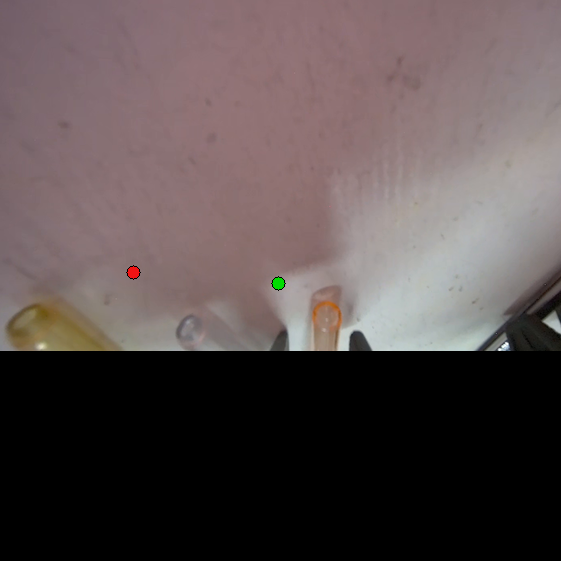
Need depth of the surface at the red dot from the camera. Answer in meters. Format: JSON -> {"value_m": 0.069}
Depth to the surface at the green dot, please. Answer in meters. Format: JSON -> {"value_m": 0.077}
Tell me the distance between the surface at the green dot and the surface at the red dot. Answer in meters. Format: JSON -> {"value_m": 0.036}
